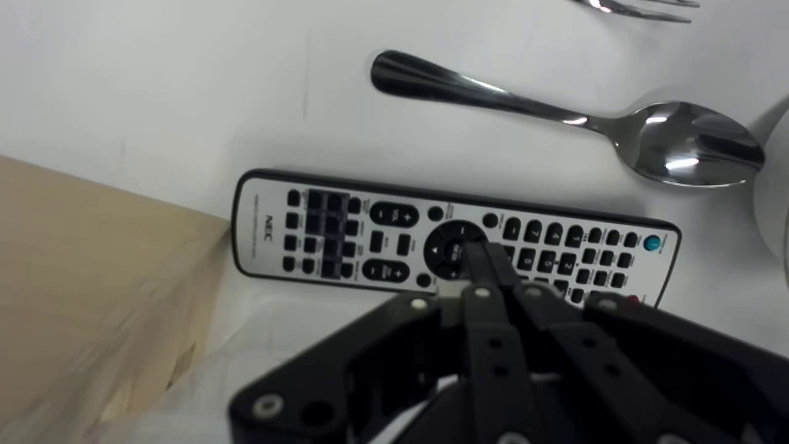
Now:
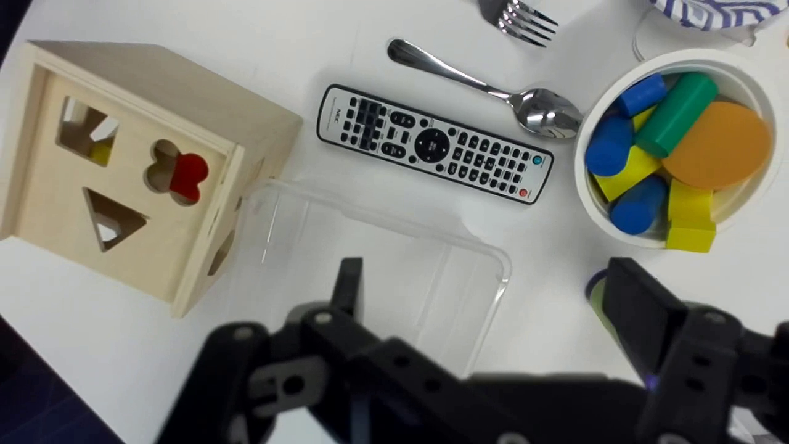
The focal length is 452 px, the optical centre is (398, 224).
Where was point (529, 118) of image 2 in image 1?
[653, 160]
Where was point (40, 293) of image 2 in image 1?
out of view
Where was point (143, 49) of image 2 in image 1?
out of view
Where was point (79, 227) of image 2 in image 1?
out of view
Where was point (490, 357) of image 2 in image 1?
out of view
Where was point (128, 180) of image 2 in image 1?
out of view
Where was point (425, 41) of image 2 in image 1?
[438, 45]
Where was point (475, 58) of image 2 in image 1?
[538, 65]
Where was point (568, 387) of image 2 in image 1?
on the gripper
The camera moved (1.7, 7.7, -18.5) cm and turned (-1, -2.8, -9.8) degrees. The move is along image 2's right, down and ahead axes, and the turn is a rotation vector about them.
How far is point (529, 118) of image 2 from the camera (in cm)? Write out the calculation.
Match in image 1: (653, 160)
Lens distortion: small
With the camera's turn undone = (653, 160) rotated by (1, 2.8, 9.8) degrees = (692, 198)
Disparity in x = 692 - 529 = 163 px
Pixels from centre = 692 - 398 = 294 px
Depth = (focal length * move right - pixels from centre * move ahead) / disparity = (452 * 1.7 - 294 * (-18.5)) / 163 = (768.4 - (-5439)) / 163 = 6207.4 / 163 = 38.1 cm
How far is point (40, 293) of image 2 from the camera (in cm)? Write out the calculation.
Match in image 1: out of view, so can't triangulate
Depth by eye ≈ 48.4 cm
